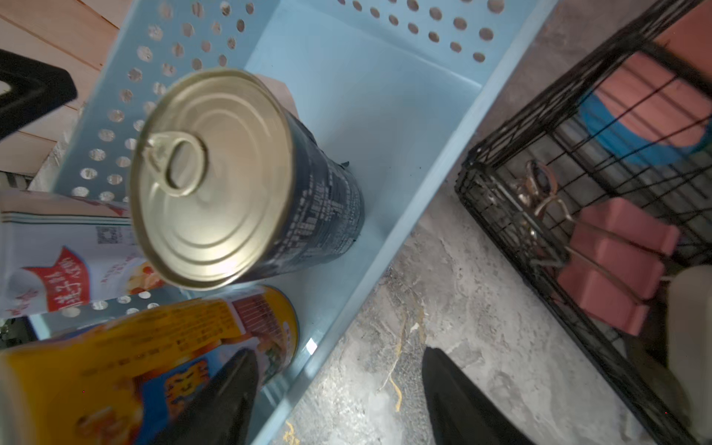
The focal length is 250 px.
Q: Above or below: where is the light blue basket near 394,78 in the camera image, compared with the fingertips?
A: Above.
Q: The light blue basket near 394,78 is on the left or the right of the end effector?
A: Right.
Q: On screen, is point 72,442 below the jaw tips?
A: Yes.
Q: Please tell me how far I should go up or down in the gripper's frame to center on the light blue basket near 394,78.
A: Up 9.3 cm.
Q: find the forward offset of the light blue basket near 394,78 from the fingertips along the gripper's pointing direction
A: 14.2 cm.
